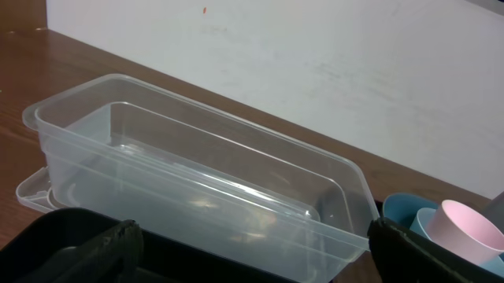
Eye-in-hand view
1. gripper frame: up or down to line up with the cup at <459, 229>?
down
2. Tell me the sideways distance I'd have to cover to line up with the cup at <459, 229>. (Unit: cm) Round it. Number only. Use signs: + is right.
+24
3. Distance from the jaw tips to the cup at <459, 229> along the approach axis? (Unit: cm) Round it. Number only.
15
